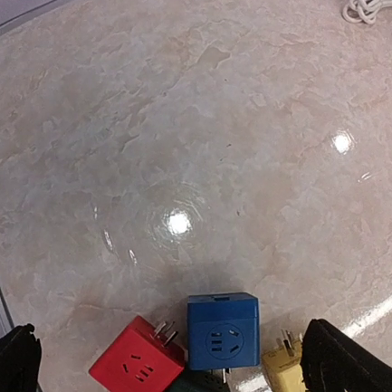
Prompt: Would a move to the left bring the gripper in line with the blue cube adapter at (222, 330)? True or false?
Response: false

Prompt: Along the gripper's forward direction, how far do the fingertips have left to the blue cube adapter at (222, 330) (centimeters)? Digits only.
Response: 9.8

